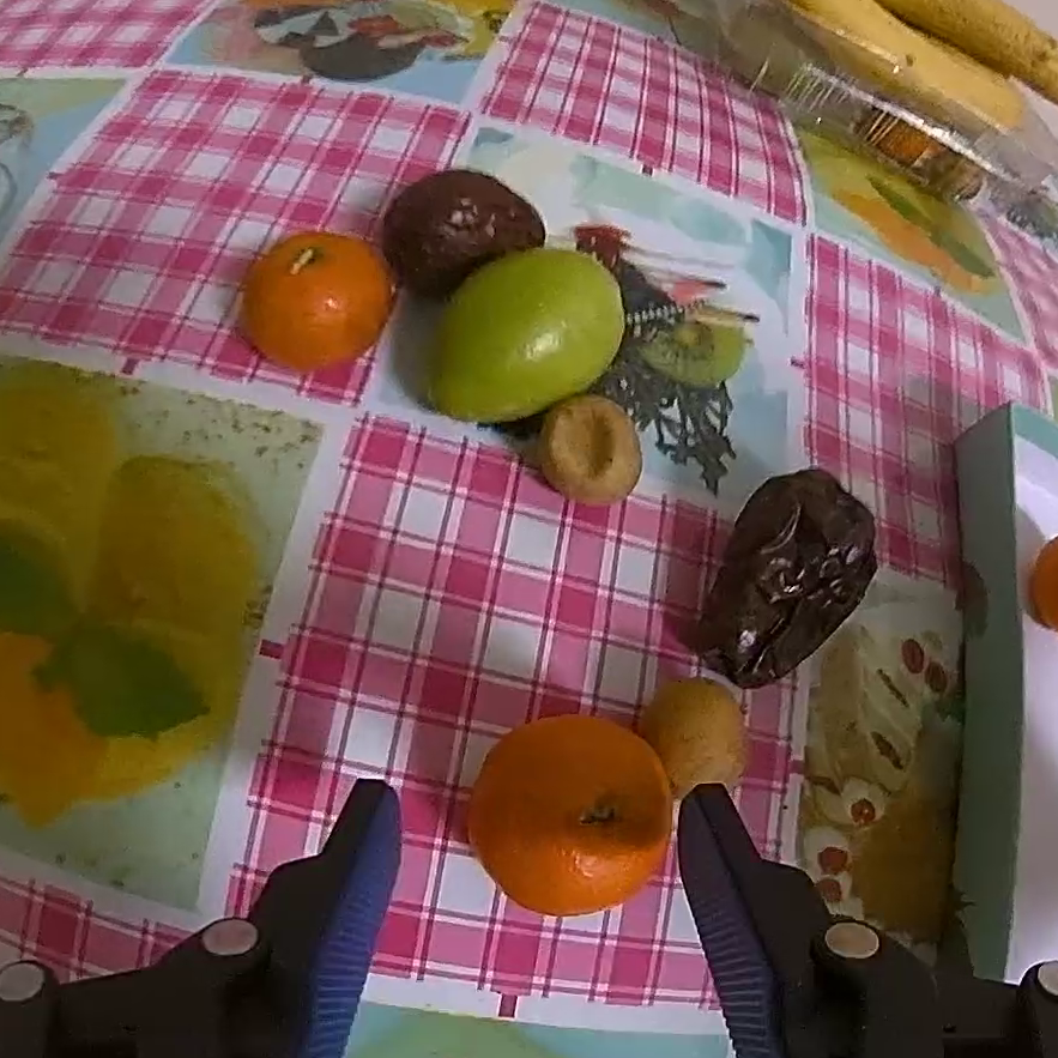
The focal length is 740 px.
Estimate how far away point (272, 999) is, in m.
0.064
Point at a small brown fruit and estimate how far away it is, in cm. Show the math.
Position in the image: (590, 445)
Edges: (590, 394), (590, 502)
Size in the image = 502 - 394 = 108 px
Real size: about 2.5 cm
Depth = focal length * real size / size in the image = 740 * 2.5 / 108 = 17.1 cm
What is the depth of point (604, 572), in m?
0.178
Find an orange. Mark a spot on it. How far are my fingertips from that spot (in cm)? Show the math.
Where the fingertips would meet: pixel (530, 794), depth: about 13.1 cm
Orange: pixel (569, 811), depth: about 12.6 cm
Ahead = object depth - fingertip depth = 12.6 - 13.1 = -0.5 cm
Right of the fingertips: about 0.7 cm
Down from the fingertips: about 0.2 cm
Straight-line distance = sqrt(ahead^2 + right^2 + down^2) = sqrt((-0.5)^2 + 0.7^2 + 0.2^2) = 0.9 cm
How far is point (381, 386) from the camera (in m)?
0.177
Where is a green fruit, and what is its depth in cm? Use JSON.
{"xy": [530, 331], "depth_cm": 15.6}
